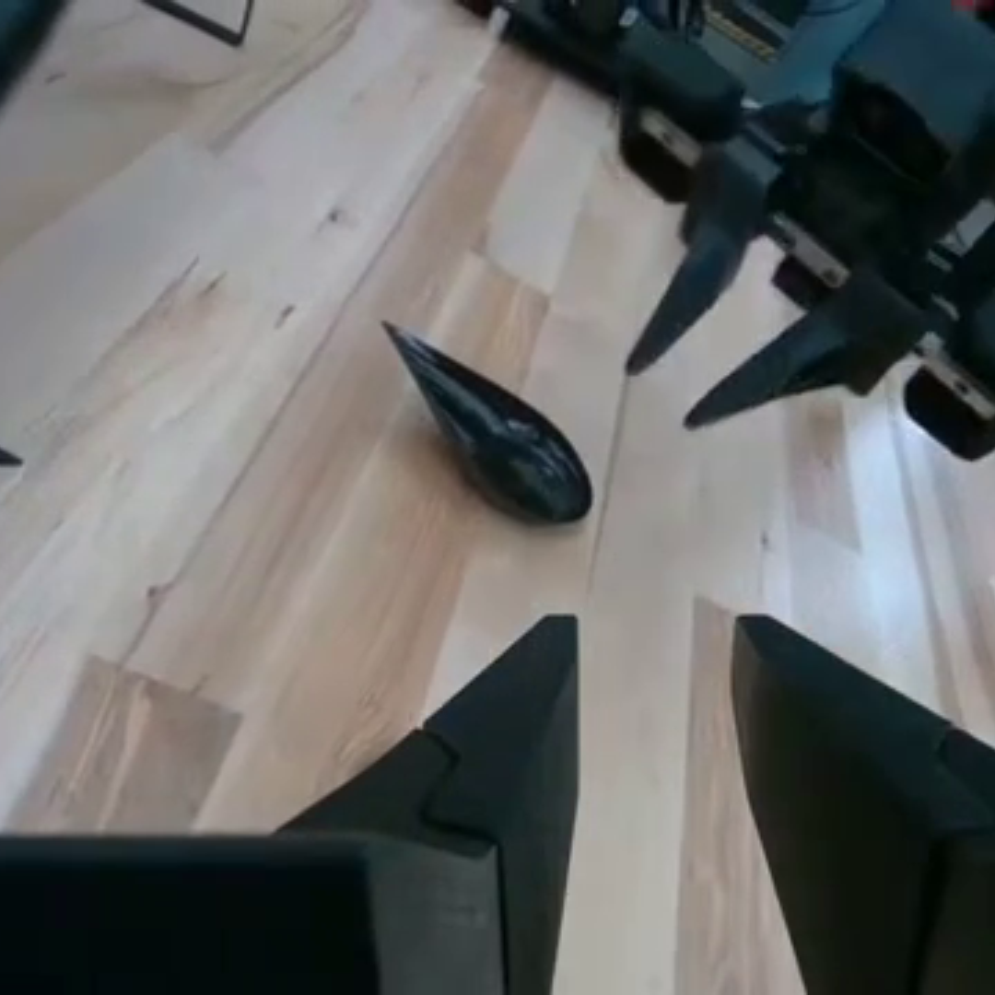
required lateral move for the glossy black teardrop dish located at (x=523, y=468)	left
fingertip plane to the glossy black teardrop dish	20.7 centimetres
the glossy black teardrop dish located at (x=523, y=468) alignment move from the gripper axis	3.1 centimetres to the left and 4.1 centimetres down
